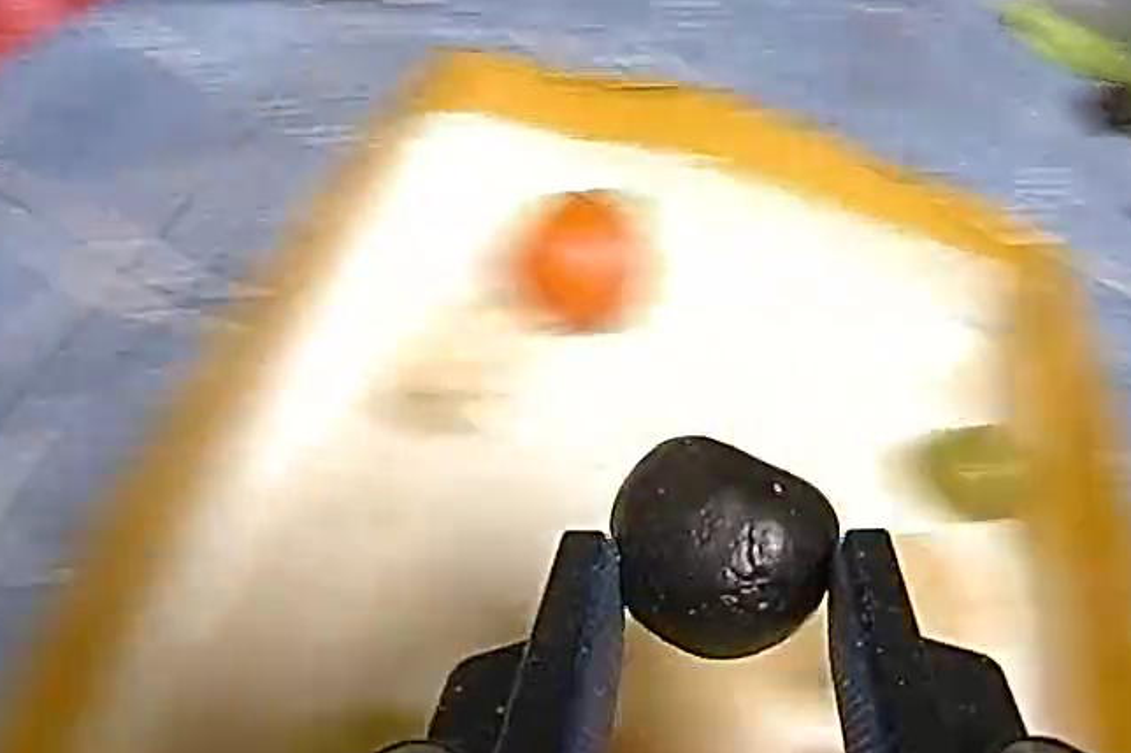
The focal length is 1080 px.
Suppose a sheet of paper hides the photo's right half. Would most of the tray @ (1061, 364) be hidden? Yes.
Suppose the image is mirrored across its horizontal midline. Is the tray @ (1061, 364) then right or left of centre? Right.
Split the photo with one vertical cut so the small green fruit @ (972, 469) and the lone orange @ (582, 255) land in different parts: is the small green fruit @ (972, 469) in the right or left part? Right.
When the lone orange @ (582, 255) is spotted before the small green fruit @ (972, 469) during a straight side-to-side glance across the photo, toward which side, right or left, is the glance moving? Right.
